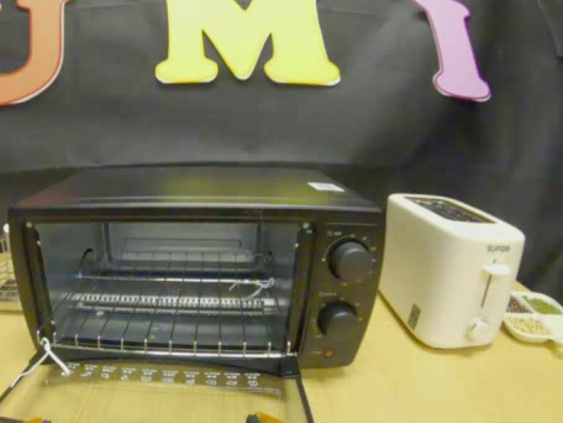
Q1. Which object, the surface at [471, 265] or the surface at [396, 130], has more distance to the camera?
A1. surface at [396, 130]

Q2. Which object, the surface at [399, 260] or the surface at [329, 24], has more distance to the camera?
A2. surface at [329, 24]

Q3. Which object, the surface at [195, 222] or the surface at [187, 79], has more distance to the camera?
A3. surface at [187, 79]

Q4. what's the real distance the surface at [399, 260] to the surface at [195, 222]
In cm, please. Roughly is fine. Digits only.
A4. 31

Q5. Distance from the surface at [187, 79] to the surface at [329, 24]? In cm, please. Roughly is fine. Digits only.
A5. 32

